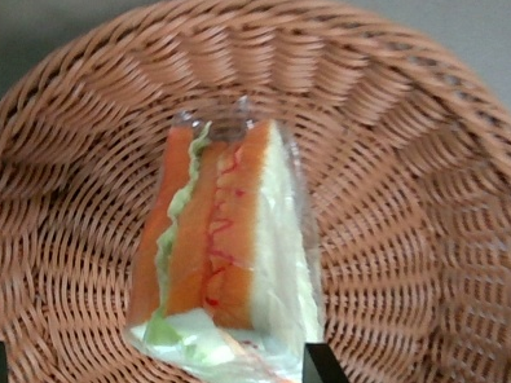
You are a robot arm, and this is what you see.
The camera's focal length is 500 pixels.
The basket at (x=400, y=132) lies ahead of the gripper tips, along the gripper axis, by 8.8 cm.
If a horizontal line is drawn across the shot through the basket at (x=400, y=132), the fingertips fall below it.
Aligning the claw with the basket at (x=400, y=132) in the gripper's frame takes 11.0 cm to the right and 6.6 cm up.
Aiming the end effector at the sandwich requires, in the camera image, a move up.
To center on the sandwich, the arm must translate right.
